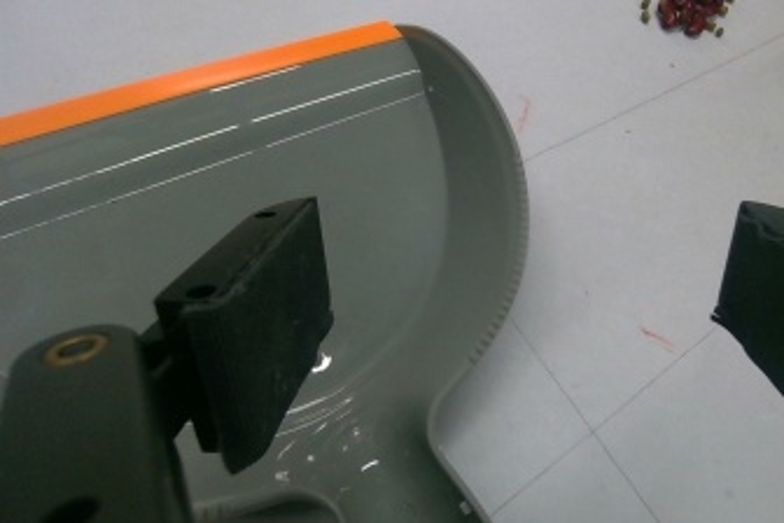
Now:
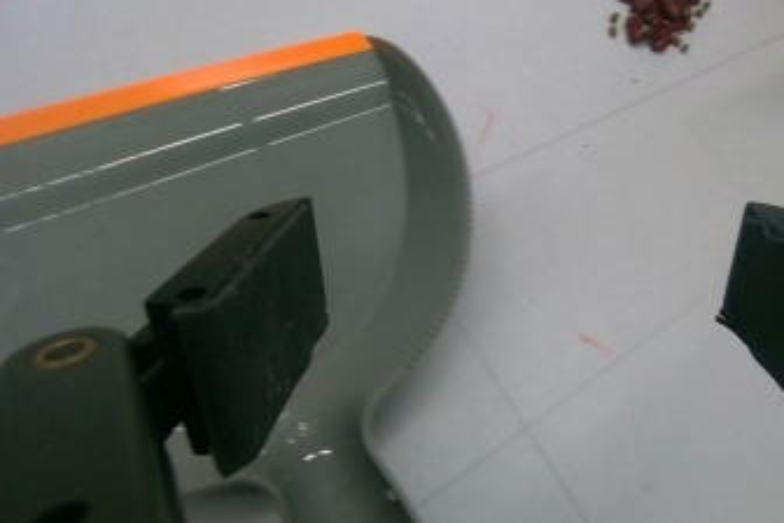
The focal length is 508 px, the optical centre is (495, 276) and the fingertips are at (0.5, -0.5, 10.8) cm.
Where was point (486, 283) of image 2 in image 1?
[539, 276]
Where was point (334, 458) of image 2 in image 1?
[395, 466]
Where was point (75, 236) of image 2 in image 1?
[89, 237]
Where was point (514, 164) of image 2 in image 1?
[556, 152]
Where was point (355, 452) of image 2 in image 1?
[420, 459]
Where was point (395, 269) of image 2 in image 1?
[441, 265]
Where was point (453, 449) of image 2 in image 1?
[520, 454]
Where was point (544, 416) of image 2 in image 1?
[611, 417]
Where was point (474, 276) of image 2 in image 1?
[529, 269]
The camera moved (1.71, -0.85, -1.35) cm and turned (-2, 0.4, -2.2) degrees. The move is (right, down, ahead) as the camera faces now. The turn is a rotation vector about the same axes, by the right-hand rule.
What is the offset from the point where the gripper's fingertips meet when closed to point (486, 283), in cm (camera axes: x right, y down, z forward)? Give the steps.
Same point in image 1: (539, 276)
Lens distortion: small
Corrected for the turn = (539, 276) rotated by (2, -0.4, 2.2) degrees = (536, 260)
Disparity in x = 536 - 486 = 50 px
Pixels from centre = 536 - 495 = 41 px
Depth = (focal length · move right - pixels from centre · move ahead) / disparity = (508 · 1.71 - 41 · (-1.35)) / 50 = (868.68 - (-55.35)) / 50 = 924.03 / 50 = 18.5 cm
Right of the camera = (x - centre x) · depth / focal length = (486 - 495) · 18.5 / 508 = -0.3 cm
Down from the camera = (y - centre y) · depth / focal length = (283 - 276) · 18.5 / 508 = 0.3 cm
Offset = (right, down, depth) - fingertips = (-0.3, 0.3, 18.5) - (0.5, -0.5, 10.8) = (-0.8, 0.8, 7.7) cm
Between the fingers? no
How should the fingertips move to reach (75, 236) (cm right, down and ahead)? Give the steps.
Same point in image 1: (89, 237)
Lens distortion: small
Corrected for the turn = (89, 237) rotated by (2, -0.4, 2.2) degrees = (84, 203)
Disparity in y = 203 - 236 = -33 px
Pixels from centre = 203 - 276 = -73 px
Depth = (focal length · move down - pixels from centre · move ahead) / disparity = (508 · (-0.85) - (-73) · (-1.35)) / (-33) = (-431.8 - 98.55) / (-33) = -530.35 / (-33) = 16.1 cm
Right of the camera = (x - centre x) · depth / focal length = (75 - 495) · 16.1 / 508 = -13.3 cm
Down from the camera = (y - centre y) · depth / focal length = (236 - 276) · 16.1 / 508 = -1.3 cm
Offset = (right, down, depth) - fingertips = (-13.3, -1.3, 16.1) - (0.5, -0.5, 10.8) = (-13.8, -0.8, 5.3) cm
Between the fingers? no
